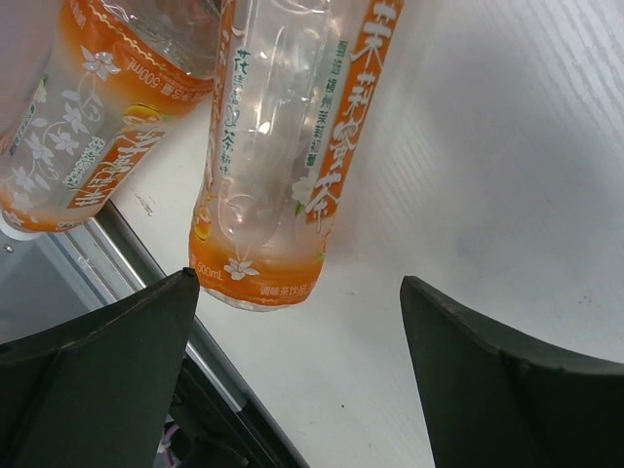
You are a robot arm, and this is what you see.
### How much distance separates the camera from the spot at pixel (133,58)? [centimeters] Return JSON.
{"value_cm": 14.7}

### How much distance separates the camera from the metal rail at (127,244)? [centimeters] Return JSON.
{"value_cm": 29.0}

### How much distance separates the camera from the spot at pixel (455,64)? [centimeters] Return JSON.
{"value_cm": 15.0}

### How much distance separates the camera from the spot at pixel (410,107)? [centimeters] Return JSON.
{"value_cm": 16.3}

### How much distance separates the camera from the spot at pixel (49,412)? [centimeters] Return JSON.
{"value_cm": 6.8}

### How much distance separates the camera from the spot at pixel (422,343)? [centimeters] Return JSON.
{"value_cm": 12.0}

